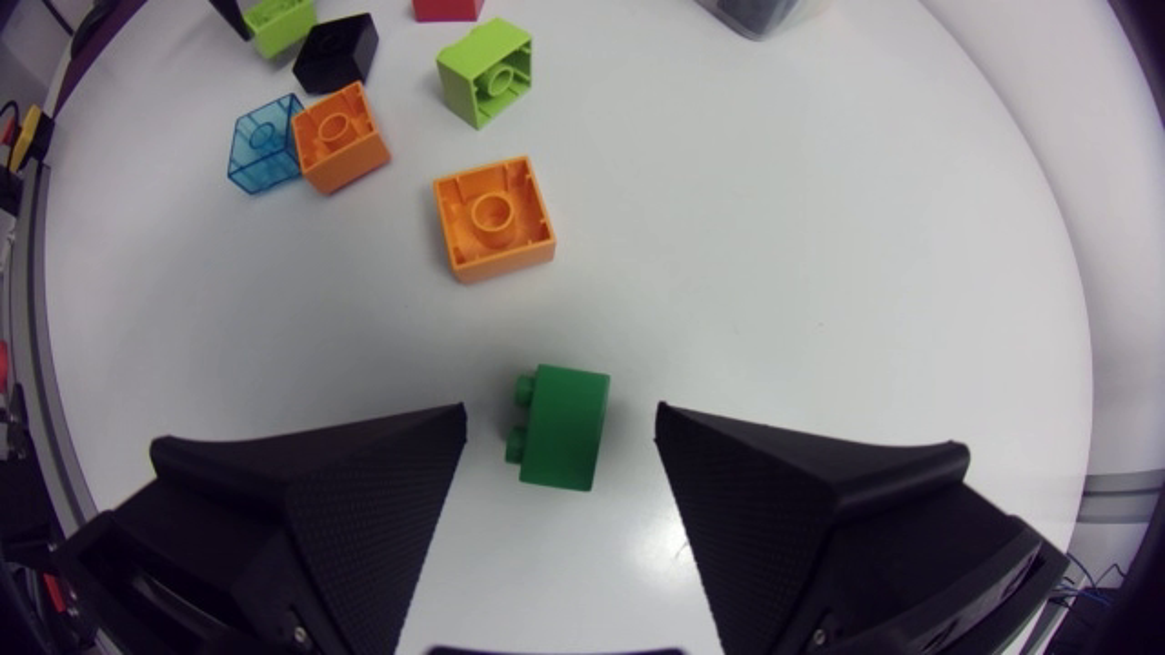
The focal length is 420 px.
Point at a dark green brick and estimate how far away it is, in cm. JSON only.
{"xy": [561, 428], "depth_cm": 10.3}
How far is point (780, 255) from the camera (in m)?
0.15
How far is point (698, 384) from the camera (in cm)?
13.9
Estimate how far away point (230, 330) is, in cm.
12.9
